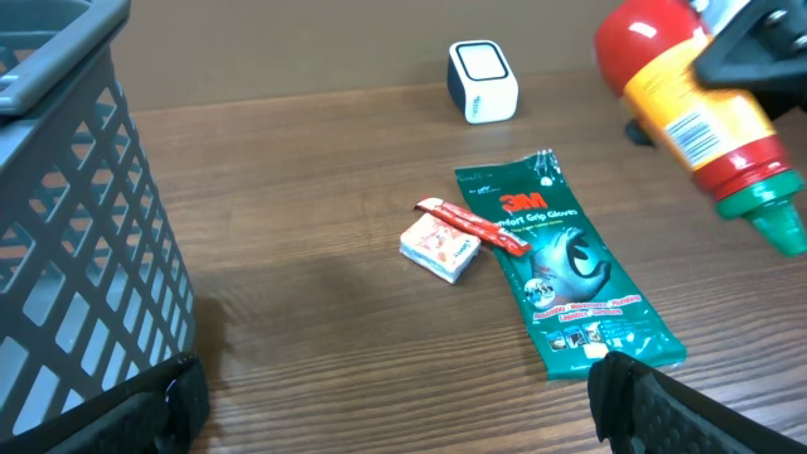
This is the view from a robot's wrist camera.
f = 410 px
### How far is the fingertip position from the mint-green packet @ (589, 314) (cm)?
about 34.5 centimetres

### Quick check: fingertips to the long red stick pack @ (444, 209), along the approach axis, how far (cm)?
about 38.1 centimetres

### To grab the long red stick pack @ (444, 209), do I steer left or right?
right

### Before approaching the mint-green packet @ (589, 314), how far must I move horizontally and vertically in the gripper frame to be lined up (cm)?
17.5 centimetres to the right, 17.2 centimetres down

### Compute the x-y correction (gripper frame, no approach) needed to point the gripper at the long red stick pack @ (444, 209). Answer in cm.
4.7 centimetres to the right, 12.4 centimetres down

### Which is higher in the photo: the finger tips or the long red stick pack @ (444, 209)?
the long red stick pack @ (444, 209)

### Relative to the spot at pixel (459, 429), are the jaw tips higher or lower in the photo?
higher

